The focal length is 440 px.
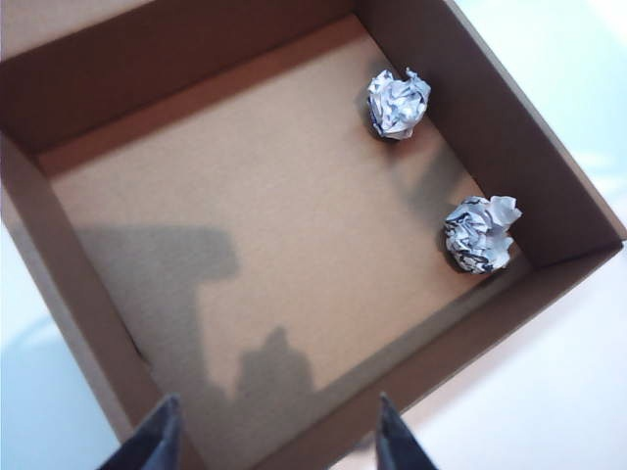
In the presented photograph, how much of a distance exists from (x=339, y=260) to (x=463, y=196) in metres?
0.082

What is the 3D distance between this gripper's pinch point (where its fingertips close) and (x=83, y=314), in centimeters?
10.5

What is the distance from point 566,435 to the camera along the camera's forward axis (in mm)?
229

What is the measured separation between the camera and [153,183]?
0.228m

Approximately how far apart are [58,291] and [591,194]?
21.3cm

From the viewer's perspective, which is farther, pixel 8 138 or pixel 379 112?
pixel 379 112

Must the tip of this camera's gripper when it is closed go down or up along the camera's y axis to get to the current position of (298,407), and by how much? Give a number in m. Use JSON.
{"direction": "down", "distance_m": 0.044}

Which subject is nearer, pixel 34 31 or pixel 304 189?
pixel 34 31

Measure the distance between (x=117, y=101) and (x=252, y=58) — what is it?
77mm

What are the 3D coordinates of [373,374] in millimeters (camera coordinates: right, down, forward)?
(26, 69, 220)

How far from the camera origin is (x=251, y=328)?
218 mm

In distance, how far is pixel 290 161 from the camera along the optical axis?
24.2cm

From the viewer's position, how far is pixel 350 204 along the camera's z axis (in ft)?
0.789

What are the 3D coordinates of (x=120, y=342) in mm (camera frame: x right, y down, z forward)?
(-85, 45, 188)

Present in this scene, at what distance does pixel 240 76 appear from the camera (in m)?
0.249

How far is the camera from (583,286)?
250 millimetres

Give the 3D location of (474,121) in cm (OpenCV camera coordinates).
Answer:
(7.9, -5.9, 23.0)

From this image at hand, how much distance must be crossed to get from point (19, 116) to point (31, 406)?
0.423ft

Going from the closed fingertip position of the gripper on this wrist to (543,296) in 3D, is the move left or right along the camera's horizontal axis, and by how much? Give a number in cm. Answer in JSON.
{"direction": "right", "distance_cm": 10.6}

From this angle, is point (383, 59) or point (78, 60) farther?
point (383, 59)

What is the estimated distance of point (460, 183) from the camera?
0.830 ft

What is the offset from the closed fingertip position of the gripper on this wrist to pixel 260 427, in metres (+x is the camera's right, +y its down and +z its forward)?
(-0.019, 0.051, 0.112)

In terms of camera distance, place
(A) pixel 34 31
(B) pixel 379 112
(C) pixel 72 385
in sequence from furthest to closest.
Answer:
(B) pixel 379 112, (C) pixel 72 385, (A) pixel 34 31

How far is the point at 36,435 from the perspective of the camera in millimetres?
195

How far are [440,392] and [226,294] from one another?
118 millimetres

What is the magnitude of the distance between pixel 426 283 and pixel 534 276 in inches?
2.18

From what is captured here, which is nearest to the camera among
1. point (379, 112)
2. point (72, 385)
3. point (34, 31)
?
point (34, 31)
